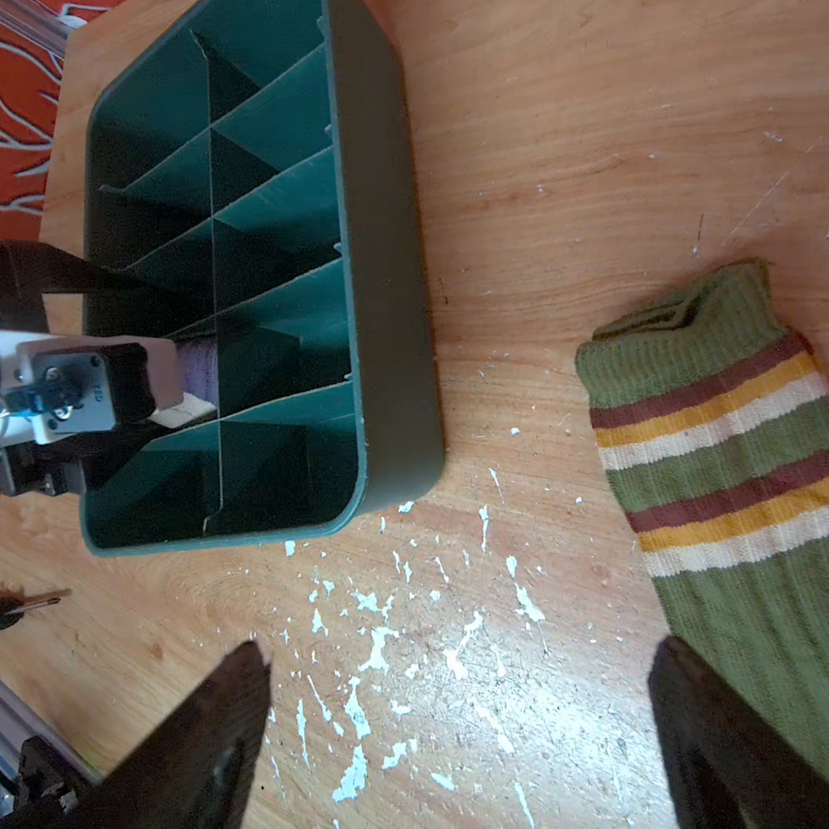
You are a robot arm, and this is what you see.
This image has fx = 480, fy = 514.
Is the green tray @ [249, 148] positioned right of where the gripper is?
[A] No [B] Yes

[A] No

Straight-line from the fingertips, is the sock @ [734, 474] at most 70 millimeters away?
[A] Yes [B] No

[B] No

Which way, up or down in the image, would the sock @ [734, 474] have to slide to end up at the green tray @ [249, 148]?
[A] down [B] up

[B] up

